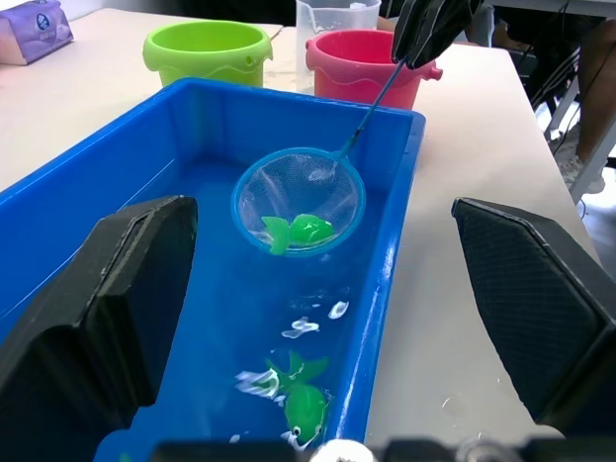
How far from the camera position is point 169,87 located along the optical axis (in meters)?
0.296

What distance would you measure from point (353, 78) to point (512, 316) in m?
0.278

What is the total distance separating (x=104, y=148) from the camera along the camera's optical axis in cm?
24.0

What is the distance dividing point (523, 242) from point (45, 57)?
704 mm

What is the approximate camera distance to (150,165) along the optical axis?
0.289m

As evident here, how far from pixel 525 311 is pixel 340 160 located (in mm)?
170

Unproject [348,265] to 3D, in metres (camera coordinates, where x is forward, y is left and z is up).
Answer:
(0.243, -0.025, -0.021)

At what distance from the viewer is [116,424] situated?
6.6 cm

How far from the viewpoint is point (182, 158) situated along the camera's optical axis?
323 millimetres

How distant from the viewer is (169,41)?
38.0cm

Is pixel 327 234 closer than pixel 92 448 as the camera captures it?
No

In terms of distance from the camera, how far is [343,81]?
32.0cm

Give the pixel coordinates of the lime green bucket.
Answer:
[208,50]

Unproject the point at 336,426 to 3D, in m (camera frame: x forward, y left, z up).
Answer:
(0.121, -0.009, -0.061)

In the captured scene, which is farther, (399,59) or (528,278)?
(399,59)

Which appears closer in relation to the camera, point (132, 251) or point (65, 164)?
point (132, 251)

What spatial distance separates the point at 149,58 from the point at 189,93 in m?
0.057

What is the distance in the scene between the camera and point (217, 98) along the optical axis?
0.304 m
